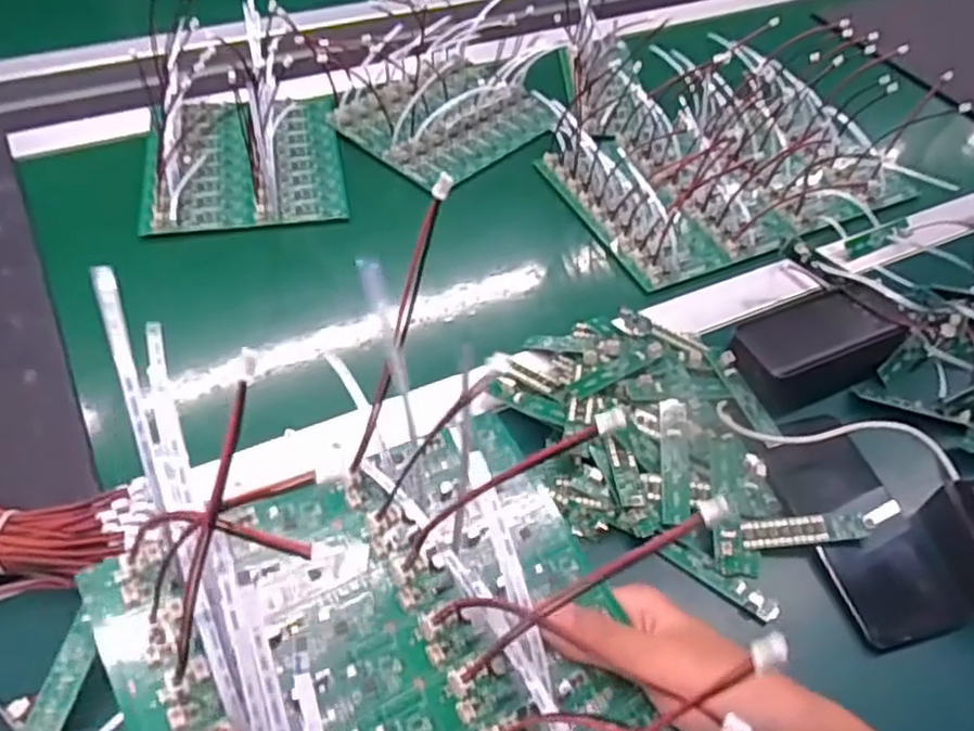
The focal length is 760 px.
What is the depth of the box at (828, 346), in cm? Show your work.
Edge pixels: (753, 390), (902, 329)
True size ≈ 11.8 cm
Apparent size = √((902 - 753)² + (390 - 329)²) = 161 px
Distance from the camera = focal length · true size / apparent size = 760 · 11.8 / 161 = 55.7 cm
